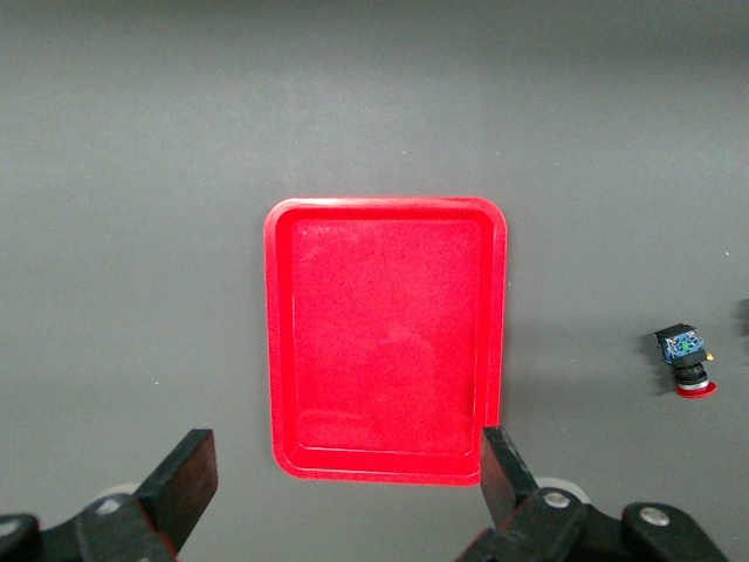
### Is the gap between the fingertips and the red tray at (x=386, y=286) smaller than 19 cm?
nope

